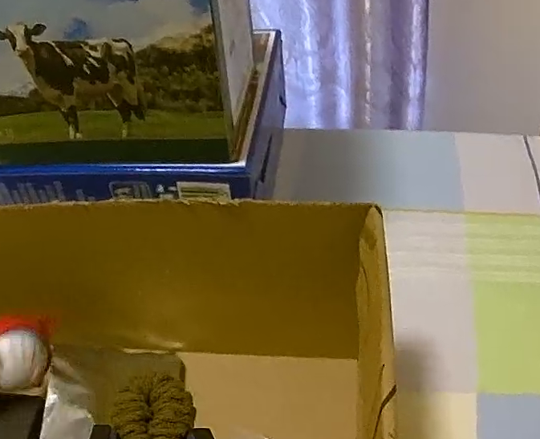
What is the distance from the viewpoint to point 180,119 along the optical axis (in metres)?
0.369

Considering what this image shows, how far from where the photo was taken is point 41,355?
12.73 inches

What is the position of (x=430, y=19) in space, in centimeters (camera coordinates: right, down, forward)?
(37.5, -45.4, 128.2)

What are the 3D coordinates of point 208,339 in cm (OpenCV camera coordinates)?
(-3.8, 7.6, 37.2)

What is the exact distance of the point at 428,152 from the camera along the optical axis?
54.6cm

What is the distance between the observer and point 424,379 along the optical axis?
0.366 meters

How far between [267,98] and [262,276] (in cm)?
18.8

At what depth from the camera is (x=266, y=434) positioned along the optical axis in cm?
34.0

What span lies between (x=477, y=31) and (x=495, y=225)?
0.479m

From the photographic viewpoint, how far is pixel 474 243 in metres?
0.455

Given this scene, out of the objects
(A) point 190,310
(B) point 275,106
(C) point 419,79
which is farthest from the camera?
(C) point 419,79

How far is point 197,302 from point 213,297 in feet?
0.036

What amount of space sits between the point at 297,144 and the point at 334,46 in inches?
35.57

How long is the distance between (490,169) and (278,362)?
0.283 metres

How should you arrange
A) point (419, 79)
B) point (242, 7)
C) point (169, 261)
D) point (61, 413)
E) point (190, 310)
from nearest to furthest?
point (61, 413)
point (169, 261)
point (190, 310)
point (242, 7)
point (419, 79)

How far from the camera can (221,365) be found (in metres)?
0.376

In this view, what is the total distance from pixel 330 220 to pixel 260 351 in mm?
121

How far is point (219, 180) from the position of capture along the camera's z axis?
391mm

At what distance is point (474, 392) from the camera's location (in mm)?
355

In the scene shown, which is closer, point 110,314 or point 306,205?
point 306,205

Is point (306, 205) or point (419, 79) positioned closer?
point (306, 205)

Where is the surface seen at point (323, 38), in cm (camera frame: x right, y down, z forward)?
(13.8, -42.8, 137.9)

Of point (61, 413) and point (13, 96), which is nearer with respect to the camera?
point (61, 413)
